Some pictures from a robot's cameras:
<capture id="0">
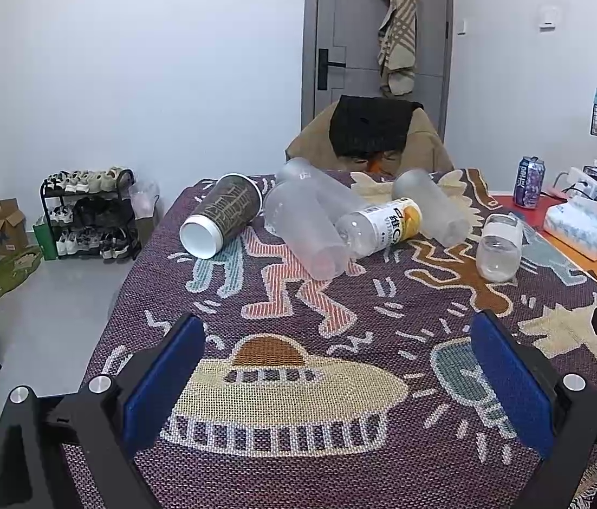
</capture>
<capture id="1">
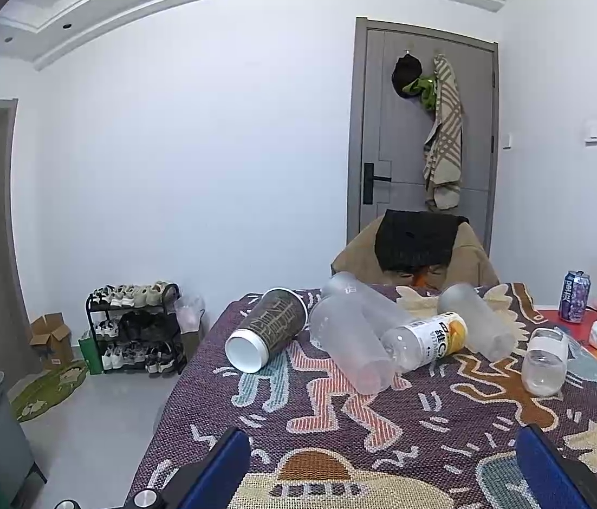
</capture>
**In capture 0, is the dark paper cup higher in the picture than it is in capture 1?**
yes

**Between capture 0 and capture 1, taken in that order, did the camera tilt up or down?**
up

